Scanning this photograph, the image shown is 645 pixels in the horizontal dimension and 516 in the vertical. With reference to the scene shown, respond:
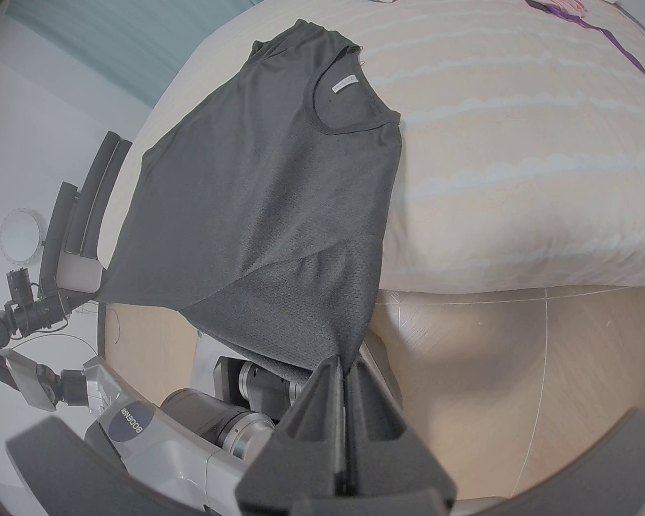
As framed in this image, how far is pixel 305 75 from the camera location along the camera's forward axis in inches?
8.70

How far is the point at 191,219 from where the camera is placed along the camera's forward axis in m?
0.260

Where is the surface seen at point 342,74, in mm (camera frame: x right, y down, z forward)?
(20, -224, 205)

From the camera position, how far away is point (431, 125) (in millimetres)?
153

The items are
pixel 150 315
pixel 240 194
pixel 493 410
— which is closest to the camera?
pixel 240 194

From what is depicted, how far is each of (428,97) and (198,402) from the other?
20.24 inches

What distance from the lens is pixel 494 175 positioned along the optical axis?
12.4cm

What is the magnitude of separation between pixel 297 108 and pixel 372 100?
0.085 meters

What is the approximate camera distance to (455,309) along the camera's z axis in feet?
1.502

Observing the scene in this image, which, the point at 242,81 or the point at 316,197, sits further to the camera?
the point at 242,81

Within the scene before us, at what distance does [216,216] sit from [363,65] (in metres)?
0.266

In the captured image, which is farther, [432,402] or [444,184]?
[432,402]

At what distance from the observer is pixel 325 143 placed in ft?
0.614

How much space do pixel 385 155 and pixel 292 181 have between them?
3.49 inches

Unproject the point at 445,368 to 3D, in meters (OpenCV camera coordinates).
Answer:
(0.299, 0.277, 0.436)

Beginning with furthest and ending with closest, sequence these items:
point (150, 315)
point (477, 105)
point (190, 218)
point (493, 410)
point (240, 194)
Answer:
point (150, 315), point (493, 410), point (190, 218), point (240, 194), point (477, 105)

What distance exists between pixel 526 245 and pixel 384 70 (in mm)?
240

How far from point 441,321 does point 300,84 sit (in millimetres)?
560

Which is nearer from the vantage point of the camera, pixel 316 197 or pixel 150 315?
pixel 316 197

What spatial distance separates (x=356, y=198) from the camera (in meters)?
0.154

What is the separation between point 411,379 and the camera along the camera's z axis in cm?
46.8

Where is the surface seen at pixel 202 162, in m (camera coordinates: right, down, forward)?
(-0.181, -0.139, 0.273)

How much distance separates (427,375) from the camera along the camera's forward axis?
45.2 centimetres
